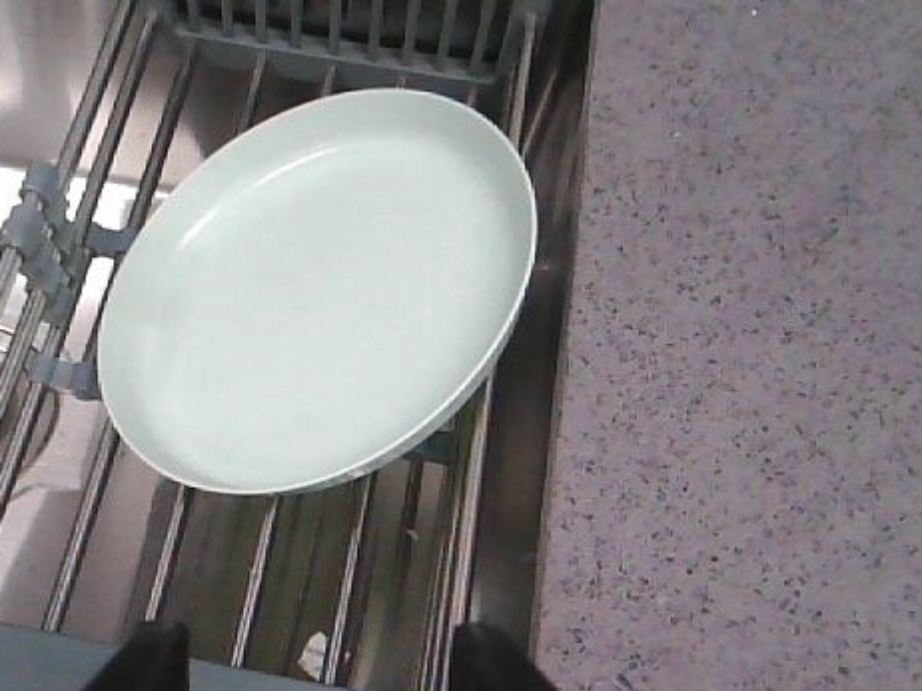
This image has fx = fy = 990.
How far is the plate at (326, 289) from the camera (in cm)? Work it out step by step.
True span ≈ 18.1 cm
Endpoints: (129, 447), (508, 144)
Span in the image = √((508 − 129)² + (447 − 144)²) = 485 px
Depth = focal length × true span / span in the image = 990 × 18.1 / 485 = 36.9 cm
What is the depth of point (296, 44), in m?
0.504
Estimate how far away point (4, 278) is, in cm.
36.7
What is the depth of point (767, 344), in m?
0.340
